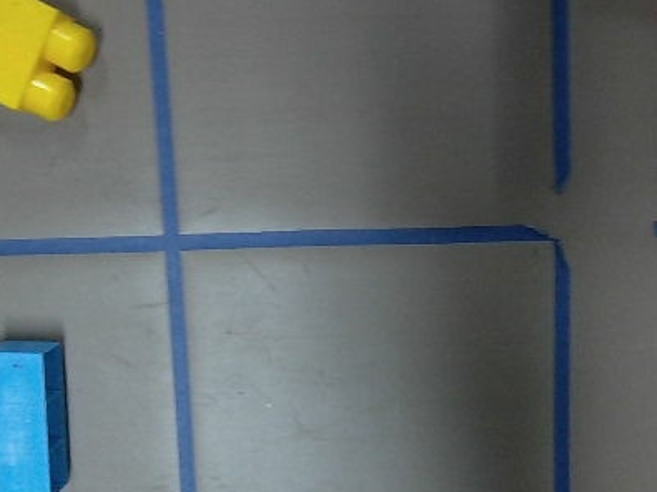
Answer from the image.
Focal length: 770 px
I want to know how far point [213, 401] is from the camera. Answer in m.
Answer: 0.487 m
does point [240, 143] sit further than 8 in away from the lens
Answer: yes
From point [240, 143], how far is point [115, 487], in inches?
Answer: 9.3 in
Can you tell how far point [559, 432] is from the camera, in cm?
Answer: 48.7 cm
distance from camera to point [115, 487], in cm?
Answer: 49.4 cm
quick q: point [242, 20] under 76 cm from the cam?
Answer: yes
